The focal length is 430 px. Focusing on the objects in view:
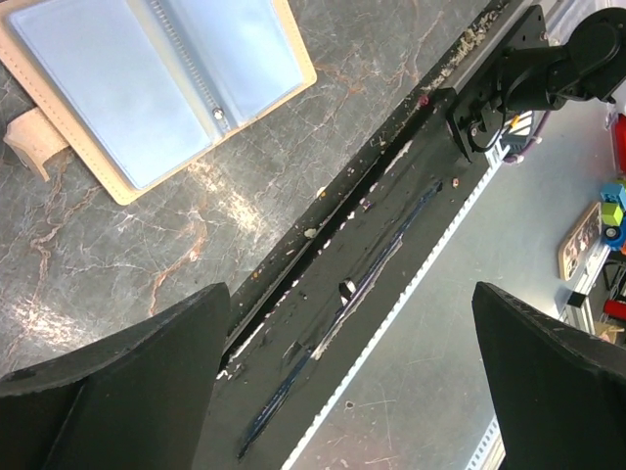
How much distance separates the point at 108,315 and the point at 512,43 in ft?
1.495

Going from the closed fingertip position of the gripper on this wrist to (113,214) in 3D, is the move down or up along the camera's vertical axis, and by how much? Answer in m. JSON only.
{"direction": "up", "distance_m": 0.030}

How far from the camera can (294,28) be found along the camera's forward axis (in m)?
0.288

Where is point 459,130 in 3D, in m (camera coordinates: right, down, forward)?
(0.146, -0.104, 0.410)

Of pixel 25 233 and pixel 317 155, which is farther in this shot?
pixel 317 155

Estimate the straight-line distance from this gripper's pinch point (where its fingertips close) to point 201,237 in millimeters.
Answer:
163

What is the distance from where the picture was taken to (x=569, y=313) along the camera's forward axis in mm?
721

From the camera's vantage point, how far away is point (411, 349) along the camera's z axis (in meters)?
0.451

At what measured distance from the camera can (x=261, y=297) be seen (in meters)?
0.330

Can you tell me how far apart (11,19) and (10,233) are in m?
0.100

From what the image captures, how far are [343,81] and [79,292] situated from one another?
22.9 cm

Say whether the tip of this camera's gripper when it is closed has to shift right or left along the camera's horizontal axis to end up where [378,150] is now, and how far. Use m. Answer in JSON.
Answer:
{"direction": "right", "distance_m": 0.045}

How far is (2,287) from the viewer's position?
0.229 m

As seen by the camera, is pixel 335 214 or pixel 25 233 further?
pixel 335 214

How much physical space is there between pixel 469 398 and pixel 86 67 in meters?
0.556

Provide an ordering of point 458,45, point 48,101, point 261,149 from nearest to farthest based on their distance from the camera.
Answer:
point 48,101 → point 261,149 → point 458,45

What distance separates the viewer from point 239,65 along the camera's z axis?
268 mm

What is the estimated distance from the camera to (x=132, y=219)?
0.258 metres

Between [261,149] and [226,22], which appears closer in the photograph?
[226,22]

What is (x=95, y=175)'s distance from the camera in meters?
0.242

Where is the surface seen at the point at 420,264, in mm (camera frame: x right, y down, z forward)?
(111, 31, 428)

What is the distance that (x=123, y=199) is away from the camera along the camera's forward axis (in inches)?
9.80

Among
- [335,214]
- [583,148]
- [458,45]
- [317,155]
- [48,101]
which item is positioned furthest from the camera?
[583,148]

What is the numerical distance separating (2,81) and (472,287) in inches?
18.38

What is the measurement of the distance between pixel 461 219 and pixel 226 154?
11.18 inches

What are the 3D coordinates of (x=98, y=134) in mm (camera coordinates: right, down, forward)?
(-111, -52, 232)

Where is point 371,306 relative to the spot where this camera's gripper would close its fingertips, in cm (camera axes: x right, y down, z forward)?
(4.2, 4.9, 24.7)
